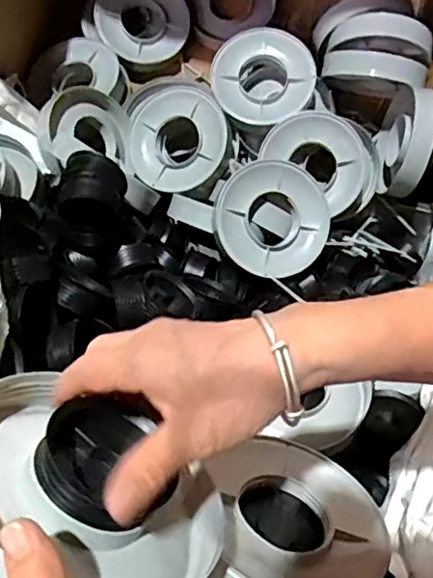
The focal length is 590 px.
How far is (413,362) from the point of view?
0.977 ft

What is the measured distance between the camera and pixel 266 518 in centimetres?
43.0

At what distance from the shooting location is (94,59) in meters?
1.01

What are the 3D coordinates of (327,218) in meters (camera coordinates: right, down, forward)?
(0.157, -0.099, 0.826)

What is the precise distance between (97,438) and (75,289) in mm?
302

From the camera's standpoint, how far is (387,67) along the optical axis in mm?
865

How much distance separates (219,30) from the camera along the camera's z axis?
1076 millimetres

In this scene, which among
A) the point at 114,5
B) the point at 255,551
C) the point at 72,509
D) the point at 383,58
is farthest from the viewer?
the point at 114,5

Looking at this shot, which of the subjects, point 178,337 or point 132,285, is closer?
point 178,337

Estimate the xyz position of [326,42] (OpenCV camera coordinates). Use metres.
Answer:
(0.174, -0.388, 0.929)

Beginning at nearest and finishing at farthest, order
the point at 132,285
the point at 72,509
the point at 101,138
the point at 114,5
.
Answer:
the point at 72,509 < the point at 132,285 < the point at 101,138 < the point at 114,5

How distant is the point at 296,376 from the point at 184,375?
0.05 metres

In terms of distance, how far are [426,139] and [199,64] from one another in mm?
454

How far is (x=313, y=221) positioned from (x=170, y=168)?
0.25 meters

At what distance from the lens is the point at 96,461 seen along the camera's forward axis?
335 millimetres

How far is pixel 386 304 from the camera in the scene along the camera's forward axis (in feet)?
0.99

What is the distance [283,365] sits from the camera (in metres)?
0.28

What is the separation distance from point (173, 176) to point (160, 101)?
0.12 m

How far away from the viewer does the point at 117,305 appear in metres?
0.64

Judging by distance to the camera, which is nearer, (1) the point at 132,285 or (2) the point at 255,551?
(2) the point at 255,551

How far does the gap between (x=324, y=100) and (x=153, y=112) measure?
29.1cm

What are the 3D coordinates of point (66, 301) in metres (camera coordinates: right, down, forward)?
(-0.156, 0.013, 0.615)
